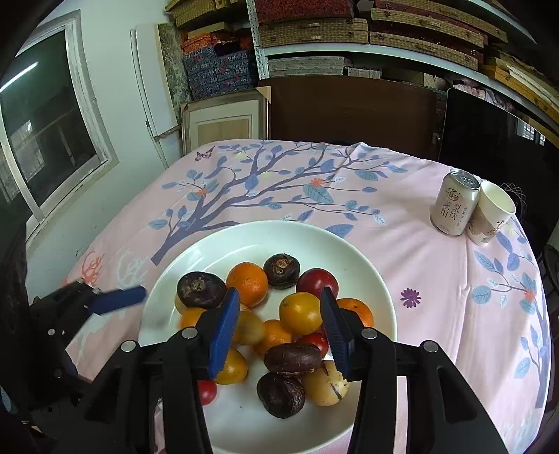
Comparing the white plate at pixel (280, 227) with the surface at (303, 285), the nearer to the camera is the surface at (303, 285).
Of the two, the tan fruit at pixel (248, 328) and the drink can at pixel (454, 201), the one nearest the camera is the tan fruit.
From where the picture was taken, the surface at (450, 238) is about 25.3 cm away.
Of the surface at (288, 265) and the surface at (226, 363), the shallower in depth is the surface at (226, 363).
